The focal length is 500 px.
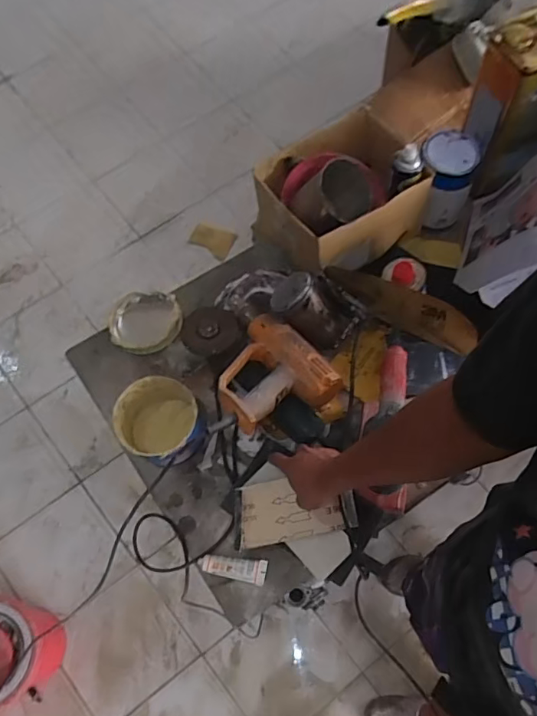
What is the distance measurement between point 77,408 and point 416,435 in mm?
1278

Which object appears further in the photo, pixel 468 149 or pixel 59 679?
pixel 59 679

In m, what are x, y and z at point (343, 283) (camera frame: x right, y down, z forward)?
(0.127, -0.112, 0.850)

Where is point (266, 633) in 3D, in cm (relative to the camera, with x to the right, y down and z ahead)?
(-0.8, 72.1, 119.4)

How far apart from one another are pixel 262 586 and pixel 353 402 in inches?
13.51

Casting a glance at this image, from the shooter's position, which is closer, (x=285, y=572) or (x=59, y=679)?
(x=285, y=572)

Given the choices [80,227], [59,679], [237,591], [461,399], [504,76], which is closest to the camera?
[461,399]

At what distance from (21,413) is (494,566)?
1543 millimetres

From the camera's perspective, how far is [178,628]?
1237mm

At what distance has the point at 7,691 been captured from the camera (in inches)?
41.32

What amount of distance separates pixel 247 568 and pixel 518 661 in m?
0.482

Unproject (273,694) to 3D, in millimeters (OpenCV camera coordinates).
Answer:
(10, 854, 1129)

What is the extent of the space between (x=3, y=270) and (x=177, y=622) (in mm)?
1290

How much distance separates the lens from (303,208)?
88.1cm

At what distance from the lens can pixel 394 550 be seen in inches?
50.30

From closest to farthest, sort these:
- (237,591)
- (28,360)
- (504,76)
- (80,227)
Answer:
(237,591)
(504,76)
(28,360)
(80,227)

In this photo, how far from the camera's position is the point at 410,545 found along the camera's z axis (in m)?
1.281

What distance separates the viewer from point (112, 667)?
1.212 m

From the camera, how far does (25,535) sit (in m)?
1.404

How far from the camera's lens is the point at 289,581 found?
0.734 m

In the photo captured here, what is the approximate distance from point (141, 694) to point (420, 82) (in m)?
1.879

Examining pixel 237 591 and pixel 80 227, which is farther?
pixel 80 227

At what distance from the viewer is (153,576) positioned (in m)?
1.288
